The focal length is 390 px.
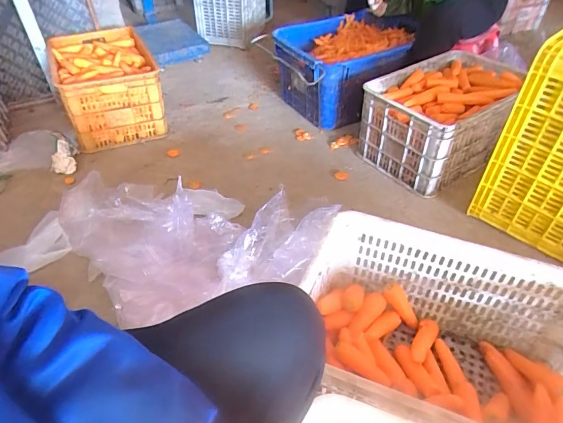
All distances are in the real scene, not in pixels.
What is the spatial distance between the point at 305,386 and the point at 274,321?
0.247ft

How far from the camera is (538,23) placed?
7.550ft

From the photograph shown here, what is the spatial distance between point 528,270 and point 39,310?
0.776 metres

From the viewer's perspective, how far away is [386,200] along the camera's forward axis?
125.9 cm

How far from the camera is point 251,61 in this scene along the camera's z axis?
5.855 ft

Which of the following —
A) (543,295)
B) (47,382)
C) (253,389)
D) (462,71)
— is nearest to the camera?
(47,382)

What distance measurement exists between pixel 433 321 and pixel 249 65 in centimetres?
137.9

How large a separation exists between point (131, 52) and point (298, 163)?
83.4 cm

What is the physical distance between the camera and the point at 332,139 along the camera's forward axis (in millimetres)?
1510

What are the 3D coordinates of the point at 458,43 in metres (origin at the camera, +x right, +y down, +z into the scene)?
(0.666, -0.630, 1.479)

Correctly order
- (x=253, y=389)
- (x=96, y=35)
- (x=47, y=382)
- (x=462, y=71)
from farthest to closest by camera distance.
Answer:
(x=96, y=35) → (x=462, y=71) → (x=253, y=389) → (x=47, y=382)

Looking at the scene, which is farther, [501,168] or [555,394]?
[501,168]

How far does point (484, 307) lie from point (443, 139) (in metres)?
0.508

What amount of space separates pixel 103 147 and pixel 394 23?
1251 millimetres

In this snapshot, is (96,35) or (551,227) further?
(96,35)

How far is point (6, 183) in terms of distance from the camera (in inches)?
52.99

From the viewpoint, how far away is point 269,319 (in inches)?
17.04

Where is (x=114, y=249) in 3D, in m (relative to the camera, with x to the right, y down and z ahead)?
(-0.349, 0.079, 0.826)

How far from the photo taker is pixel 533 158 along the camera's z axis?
987mm

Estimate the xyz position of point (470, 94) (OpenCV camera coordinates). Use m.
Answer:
(0.621, -0.385, 1.294)

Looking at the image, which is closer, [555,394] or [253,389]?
[253,389]

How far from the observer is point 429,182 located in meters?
1.235

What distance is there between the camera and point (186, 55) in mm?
1953
